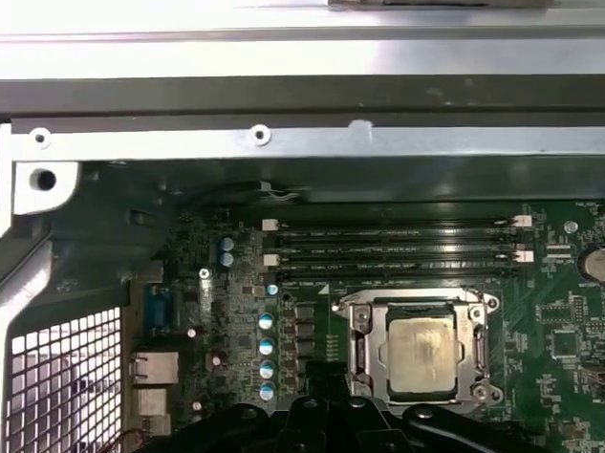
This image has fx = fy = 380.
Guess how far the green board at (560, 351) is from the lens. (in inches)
Roughly 9.1in.
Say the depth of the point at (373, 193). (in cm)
It's 20.2cm away.
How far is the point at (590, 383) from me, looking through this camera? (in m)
I'd say 0.230m.
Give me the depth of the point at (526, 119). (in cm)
Around 8.7cm.
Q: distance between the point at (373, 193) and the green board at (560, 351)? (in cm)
About 15.7cm, straight-line.
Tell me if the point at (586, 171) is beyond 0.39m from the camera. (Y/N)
N
